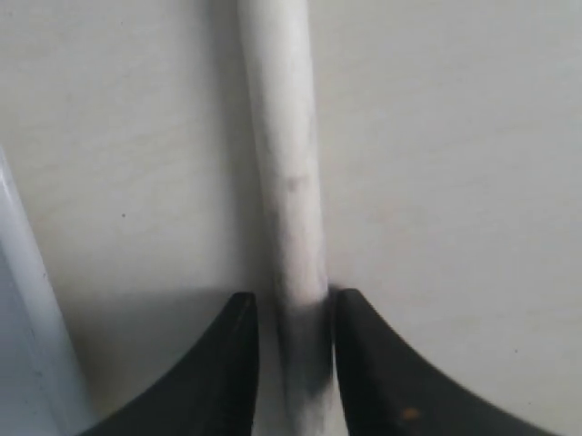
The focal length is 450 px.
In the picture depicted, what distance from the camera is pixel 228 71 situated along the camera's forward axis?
105mm

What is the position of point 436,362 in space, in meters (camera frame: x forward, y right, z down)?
(0.129, 0.042, 0.047)

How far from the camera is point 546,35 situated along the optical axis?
0.100 metres

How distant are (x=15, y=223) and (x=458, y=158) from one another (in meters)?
0.112

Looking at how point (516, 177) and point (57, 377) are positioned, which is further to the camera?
point (57, 377)

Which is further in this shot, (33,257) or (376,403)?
(33,257)

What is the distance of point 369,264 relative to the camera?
12.0cm

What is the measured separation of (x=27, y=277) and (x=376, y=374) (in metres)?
0.096

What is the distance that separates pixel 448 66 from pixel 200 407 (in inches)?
3.41

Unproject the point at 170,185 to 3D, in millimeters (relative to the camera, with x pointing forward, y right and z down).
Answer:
(115, -31, -4)

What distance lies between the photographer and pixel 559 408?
132 mm

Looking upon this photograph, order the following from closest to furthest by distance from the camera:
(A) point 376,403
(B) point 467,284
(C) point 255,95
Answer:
(A) point 376,403, (C) point 255,95, (B) point 467,284

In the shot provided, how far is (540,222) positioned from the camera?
114 millimetres

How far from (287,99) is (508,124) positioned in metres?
0.053

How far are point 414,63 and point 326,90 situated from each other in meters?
0.021

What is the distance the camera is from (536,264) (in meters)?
0.118

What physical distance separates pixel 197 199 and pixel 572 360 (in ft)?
0.370

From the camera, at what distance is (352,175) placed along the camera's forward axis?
112 millimetres

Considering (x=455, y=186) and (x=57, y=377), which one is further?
(x=57, y=377)

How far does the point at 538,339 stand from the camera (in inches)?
4.90

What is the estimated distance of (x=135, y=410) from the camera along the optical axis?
0.068m

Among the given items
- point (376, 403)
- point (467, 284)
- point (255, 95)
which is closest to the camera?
point (376, 403)

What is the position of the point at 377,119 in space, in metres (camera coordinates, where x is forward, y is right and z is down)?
(0.108, 0.021, -0.019)
